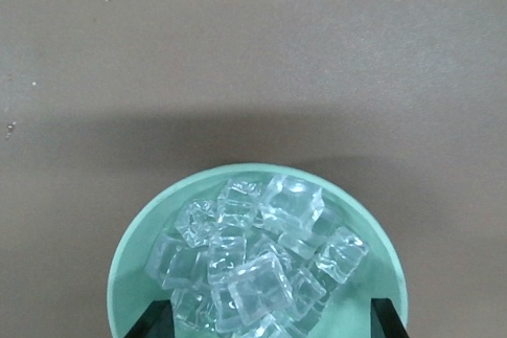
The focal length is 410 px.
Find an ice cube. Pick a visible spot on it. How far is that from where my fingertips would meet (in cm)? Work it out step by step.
Where the fingertips would meet: pixel (271, 313), depth ≈ 16.4 cm
Ice cube: pixel (292, 203), depth ≈ 19.3 cm
Forward = object depth - fingertip depth = 19.3 - 16.4 = 2.9 cm
Right of the fingertips ≈ 0.8 cm
Down from the fingertips ≈ -4.2 cm
Straight-line distance = √(forward² + right² + down²) = √(2.9² + 0.8² + (-4.2)²) = 5.2 cm
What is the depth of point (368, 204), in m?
0.23
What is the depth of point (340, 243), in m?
0.20
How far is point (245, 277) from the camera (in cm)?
20.8
